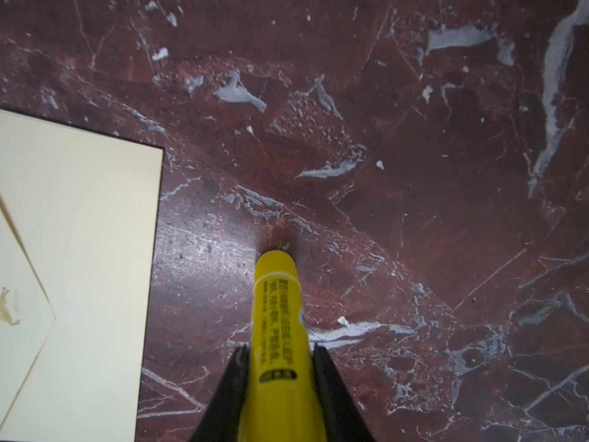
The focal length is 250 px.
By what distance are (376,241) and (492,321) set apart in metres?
0.116

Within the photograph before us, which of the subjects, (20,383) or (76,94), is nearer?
(76,94)

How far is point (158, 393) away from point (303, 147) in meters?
0.191

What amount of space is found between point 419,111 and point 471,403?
0.752 feet

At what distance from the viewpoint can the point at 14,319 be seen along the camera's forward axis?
14.3 centimetres

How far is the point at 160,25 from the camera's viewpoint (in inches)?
4.33

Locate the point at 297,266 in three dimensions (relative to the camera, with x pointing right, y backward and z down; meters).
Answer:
(0.002, -0.158, 0.027)

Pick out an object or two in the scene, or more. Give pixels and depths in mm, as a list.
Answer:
- yellow cylindrical glue stick (275, 298): 110 mm
- envelope (84, 229): 133 mm

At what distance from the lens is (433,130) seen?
143 millimetres

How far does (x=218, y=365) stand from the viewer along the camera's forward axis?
0.175 meters

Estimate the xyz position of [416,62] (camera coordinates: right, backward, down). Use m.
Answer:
(0.062, -0.131, -0.076)

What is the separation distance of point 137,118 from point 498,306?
26.0 cm

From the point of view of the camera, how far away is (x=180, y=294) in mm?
154

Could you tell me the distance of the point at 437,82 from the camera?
0.444 feet

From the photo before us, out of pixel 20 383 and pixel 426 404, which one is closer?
pixel 20 383

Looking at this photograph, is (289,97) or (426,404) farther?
(426,404)

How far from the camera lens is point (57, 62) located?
0.108m

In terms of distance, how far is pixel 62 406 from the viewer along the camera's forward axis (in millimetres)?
168
